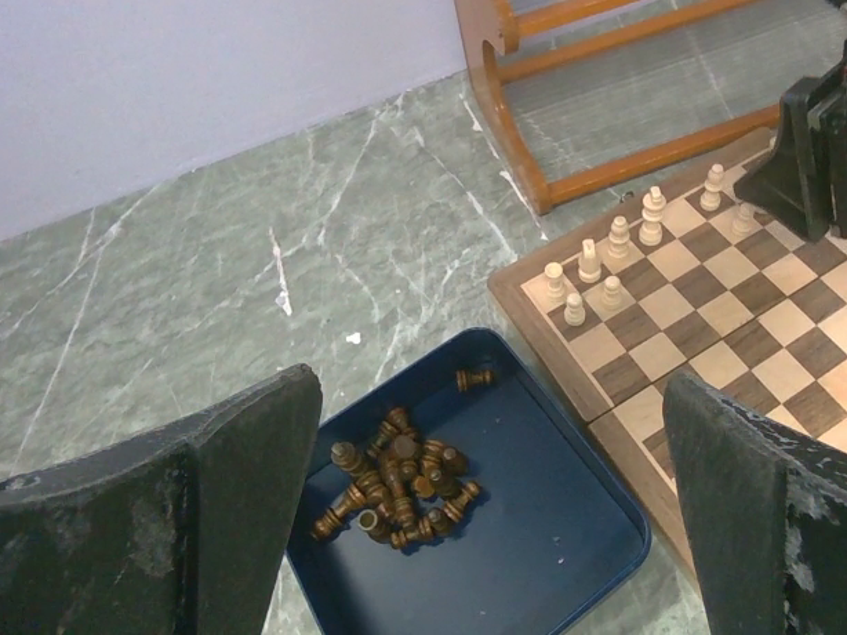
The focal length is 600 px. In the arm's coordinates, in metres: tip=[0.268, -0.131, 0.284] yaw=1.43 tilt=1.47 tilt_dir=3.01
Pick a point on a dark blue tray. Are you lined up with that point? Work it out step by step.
Dark blue tray: pixel (580, 552)
Where the gripper would land if lowered vertically: (545, 569)
Offset right in the image ~ 0.023 m
Offset up in the image ~ 0.010 m
Image right, in the arm's axes = (cos(yaw), sin(yaw)) = (cos(1.43), sin(1.43)) = (0.140, 0.990)
Image up, in the arm's axes = (-sin(yaw), cos(yaw)) = (-0.990, 0.140)
Move = offset right * image right + offset up * image up = 0.023 * (0.140, 0.990) + 0.010 * (-0.990, 0.140) = (-0.007, 0.024) m
New position = tip + move = (0.268, -0.131) + (-0.007, 0.024) = (0.261, -0.107) m
Distance to move = sqrt((-0.007)**2 + 0.024**2) = 0.025 m
Lined up (within 0.02 m)? 0.025 >= 0.02, so no
